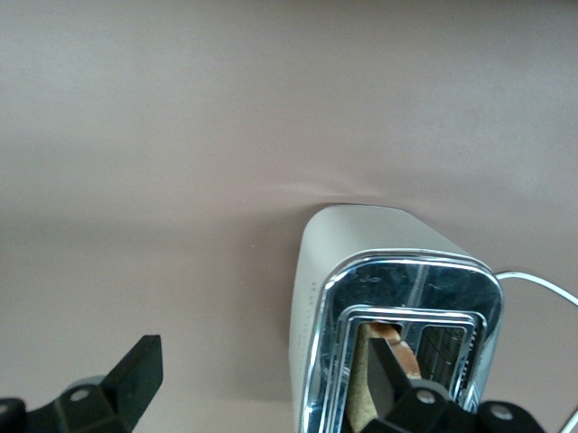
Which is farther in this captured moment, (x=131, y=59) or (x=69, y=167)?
(x=69, y=167)

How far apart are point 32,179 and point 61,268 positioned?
11.2 cm

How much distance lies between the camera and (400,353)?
26.1cm

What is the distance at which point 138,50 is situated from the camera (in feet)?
1.227

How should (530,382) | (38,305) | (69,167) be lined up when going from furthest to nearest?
(530,382), (38,305), (69,167)

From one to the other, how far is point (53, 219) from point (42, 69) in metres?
0.169

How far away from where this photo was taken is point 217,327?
46.6cm

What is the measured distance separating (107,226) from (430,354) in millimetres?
386

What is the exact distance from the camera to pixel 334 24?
37.8 cm

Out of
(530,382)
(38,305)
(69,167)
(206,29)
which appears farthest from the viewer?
(530,382)

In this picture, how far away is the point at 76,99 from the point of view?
0.383 m

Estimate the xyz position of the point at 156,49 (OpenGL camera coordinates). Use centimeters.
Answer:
(-14.6, 18.3, -37.5)

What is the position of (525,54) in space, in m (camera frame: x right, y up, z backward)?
(0.268, 0.188, -0.396)

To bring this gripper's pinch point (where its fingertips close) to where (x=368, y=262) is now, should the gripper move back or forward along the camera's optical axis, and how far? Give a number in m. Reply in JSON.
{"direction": "forward", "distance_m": 0.096}

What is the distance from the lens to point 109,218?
420 mm

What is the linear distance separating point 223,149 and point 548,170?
1.320 ft

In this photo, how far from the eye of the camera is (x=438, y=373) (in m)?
0.313

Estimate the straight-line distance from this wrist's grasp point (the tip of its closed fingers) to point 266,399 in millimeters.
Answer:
394

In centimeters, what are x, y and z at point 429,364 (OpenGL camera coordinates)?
(13.0, -13.9, -32.8)

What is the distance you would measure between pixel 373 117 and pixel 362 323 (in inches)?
9.39

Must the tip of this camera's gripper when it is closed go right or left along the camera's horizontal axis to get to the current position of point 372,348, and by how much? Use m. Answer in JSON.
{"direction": "right", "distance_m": 0.043}

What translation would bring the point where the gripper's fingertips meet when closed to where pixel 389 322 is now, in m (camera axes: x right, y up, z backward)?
(0.087, -0.022, -0.108)

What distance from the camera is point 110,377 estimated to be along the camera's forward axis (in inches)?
4.54

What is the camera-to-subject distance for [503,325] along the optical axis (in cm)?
49.0

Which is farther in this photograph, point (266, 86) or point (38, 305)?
point (38, 305)

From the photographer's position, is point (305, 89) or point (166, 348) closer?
point (305, 89)

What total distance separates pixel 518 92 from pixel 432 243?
25.1 centimetres
